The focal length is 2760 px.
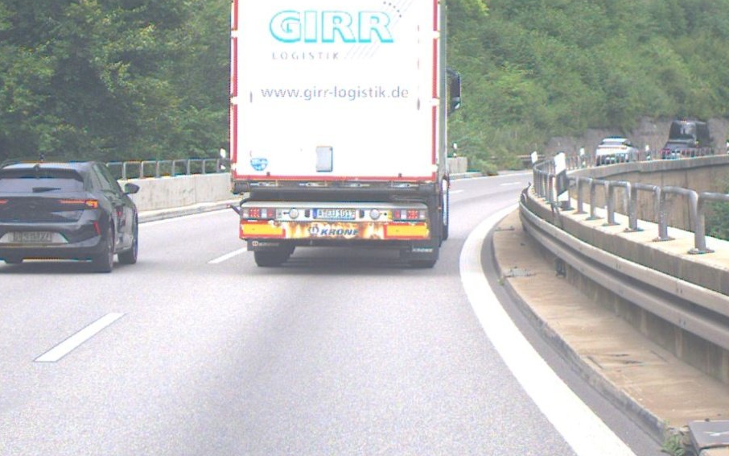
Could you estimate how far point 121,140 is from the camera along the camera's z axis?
7391 centimetres

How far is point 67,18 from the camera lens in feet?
237

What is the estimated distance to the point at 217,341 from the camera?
73.4 feet

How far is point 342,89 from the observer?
32817mm

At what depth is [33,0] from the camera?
238 ft

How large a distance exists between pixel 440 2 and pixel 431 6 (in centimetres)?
12

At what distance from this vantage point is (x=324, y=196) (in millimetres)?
34099

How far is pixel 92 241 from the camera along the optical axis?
32975 millimetres

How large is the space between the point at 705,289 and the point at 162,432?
386cm

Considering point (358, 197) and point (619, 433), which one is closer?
point (619, 433)

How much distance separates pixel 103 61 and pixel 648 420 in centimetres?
5740

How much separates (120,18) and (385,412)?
55233 mm

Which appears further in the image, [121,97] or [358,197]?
[121,97]

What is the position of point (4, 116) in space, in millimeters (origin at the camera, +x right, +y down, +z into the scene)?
(-9040, -2779, 68981)

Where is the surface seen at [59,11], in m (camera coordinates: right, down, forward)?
(-8.04, -5.65, 72.40)

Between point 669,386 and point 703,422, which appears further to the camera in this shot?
point 669,386

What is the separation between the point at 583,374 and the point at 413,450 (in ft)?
17.0

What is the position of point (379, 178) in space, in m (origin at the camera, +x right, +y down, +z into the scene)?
(0.18, -0.59, 32.80)

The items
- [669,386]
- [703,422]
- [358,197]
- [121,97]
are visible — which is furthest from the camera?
[121,97]

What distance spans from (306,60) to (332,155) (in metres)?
1.16

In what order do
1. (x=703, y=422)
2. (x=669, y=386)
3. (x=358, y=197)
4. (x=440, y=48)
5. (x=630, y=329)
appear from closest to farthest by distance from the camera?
1. (x=703, y=422)
2. (x=669, y=386)
3. (x=630, y=329)
4. (x=440, y=48)
5. (x=358, y=197)

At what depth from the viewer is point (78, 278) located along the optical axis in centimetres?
3239

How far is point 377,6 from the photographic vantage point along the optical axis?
32.7 meters
